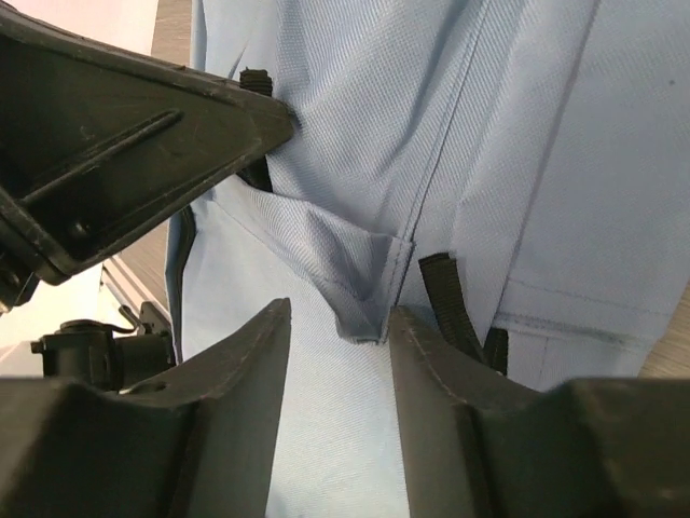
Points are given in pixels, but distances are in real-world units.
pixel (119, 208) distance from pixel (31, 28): 48 mm.
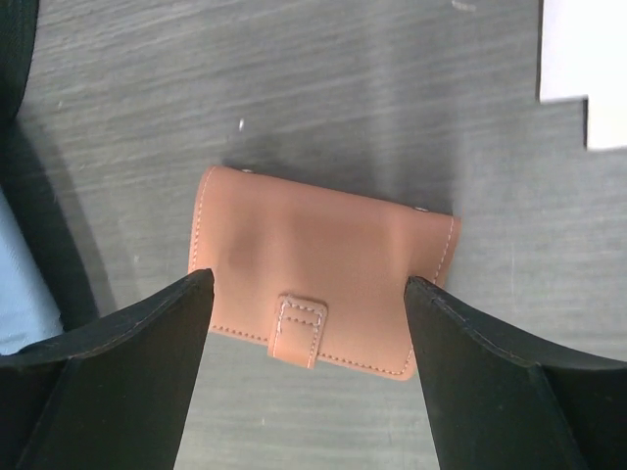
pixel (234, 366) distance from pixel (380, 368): 84 mm.
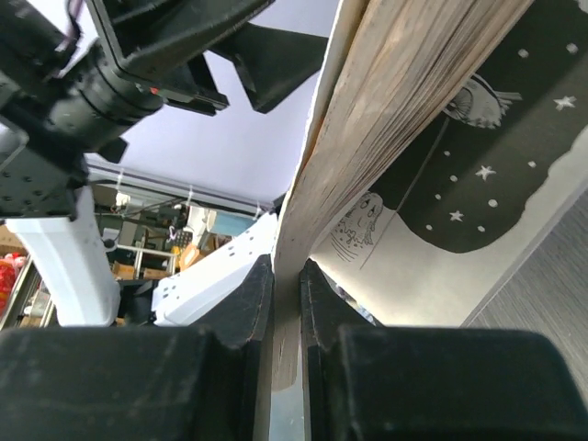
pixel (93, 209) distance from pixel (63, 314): 140 mm.
